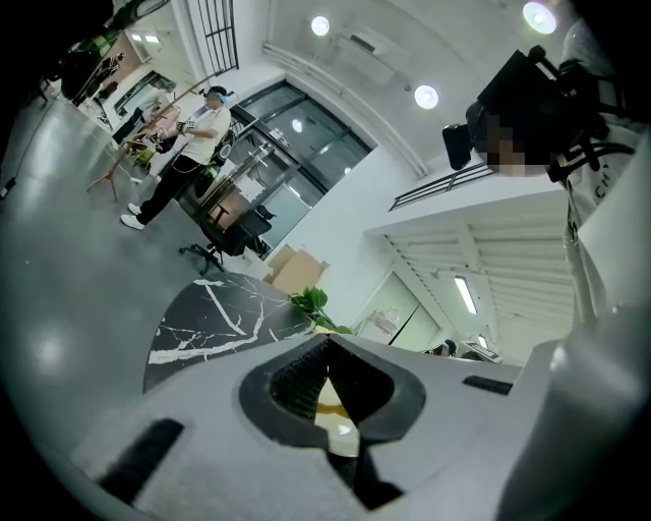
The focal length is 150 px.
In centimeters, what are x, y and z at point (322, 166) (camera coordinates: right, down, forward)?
(-5.7, -227.1, 339.3)

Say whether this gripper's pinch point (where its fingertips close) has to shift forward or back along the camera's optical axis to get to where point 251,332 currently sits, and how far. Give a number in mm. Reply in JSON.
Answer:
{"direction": "forward", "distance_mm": 86}

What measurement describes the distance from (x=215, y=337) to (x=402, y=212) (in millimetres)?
2969

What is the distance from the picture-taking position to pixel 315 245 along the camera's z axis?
314.5 centimetres

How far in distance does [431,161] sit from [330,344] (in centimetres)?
492.2

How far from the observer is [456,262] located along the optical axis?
2.277 metres

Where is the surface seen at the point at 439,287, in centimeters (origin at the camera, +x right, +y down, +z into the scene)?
(292.3, 70.7, 336.3)

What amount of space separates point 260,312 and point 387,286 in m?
3.882

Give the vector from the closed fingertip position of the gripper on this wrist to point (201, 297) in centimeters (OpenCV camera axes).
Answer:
(-17.3, -0.3, 6.0)

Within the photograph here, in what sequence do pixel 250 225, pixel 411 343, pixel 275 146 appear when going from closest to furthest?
pixel 250 225 < pixel 275 146 < pixel 411 343

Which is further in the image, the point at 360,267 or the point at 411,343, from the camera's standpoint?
the point at 411,343

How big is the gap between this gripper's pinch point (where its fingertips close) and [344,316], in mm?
3557

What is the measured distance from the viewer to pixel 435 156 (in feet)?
9.781

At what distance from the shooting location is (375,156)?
11.171 feet

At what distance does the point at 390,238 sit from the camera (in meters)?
3.445

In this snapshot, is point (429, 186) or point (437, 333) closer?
point (429, 186)

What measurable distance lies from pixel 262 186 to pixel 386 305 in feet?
13.560

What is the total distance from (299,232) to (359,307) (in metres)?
2.202

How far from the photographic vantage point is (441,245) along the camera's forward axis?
2.294 meters

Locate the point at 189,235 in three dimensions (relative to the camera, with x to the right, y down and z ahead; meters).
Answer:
(-2.214, -0.397, 2.017)

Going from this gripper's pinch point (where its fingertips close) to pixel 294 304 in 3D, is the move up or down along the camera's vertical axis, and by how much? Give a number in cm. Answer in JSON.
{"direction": "down", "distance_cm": 10.4}

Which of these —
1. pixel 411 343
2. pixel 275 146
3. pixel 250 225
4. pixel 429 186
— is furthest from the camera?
pixel 411 343

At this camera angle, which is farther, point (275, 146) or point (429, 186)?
point (275, 146)

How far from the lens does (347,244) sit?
3.327 m

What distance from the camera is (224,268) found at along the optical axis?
2.154 m

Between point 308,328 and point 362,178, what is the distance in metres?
3.738

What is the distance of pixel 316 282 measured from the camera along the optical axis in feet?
10.052
